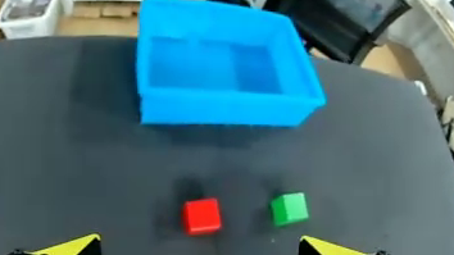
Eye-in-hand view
Seen by the camera, which item is not farther right, the red cube at (201, 214) or the green cube at (289, 208)? the red cube
Which side of the red cube at (201, 214), right or left as the camera sees it, would you poke so that it slides closer to the green cube at (289, 208)? left
